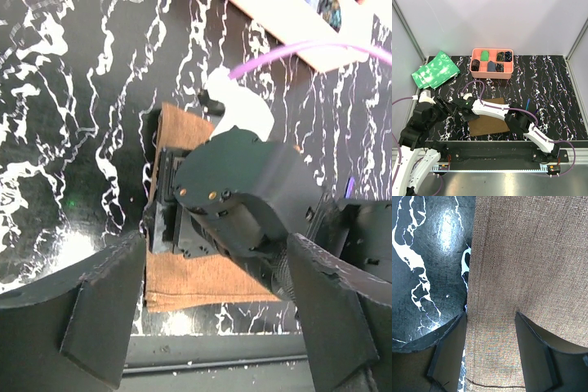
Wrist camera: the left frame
what's the side-to-side gap from the fingers to the napkin at pixel (x=206, y=282)
Measure in m.

My estimate is 0.020 meters left.

What's the approach-axis offset to the napkin at pixel (x=206, y=282) from the fingertips (m)?

0.101 meters forward.

